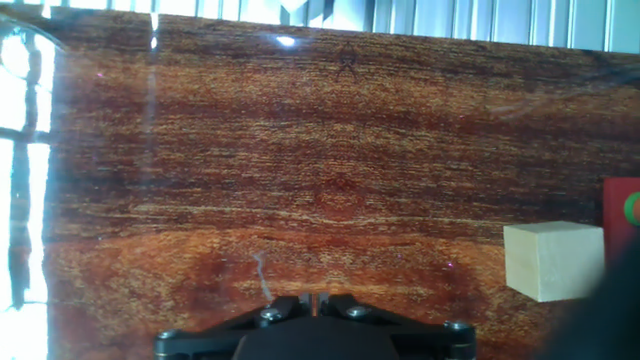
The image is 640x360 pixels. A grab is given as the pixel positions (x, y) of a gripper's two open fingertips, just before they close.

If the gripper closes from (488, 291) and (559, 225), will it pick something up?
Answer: No

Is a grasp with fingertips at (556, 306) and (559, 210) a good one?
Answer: Yes

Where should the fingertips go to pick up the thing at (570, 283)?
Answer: [[522, 299], [576, 217]]

